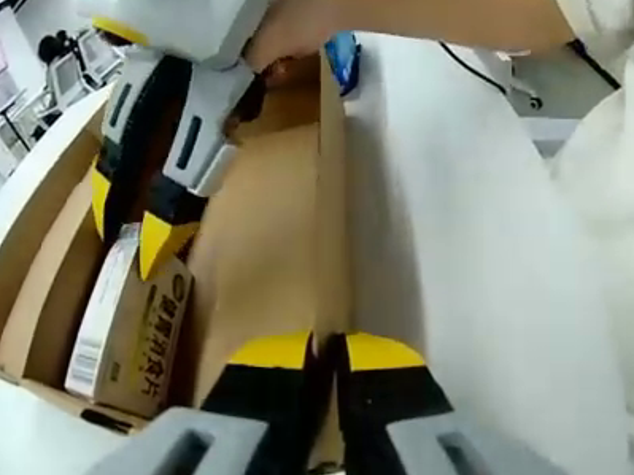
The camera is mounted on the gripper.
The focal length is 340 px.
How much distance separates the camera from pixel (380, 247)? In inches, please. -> 8.6 in
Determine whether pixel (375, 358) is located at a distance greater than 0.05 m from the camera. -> yes
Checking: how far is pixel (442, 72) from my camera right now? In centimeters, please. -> 32.4 cm
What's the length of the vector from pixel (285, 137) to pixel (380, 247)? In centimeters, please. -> 14.9 cm
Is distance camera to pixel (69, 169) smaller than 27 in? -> yes
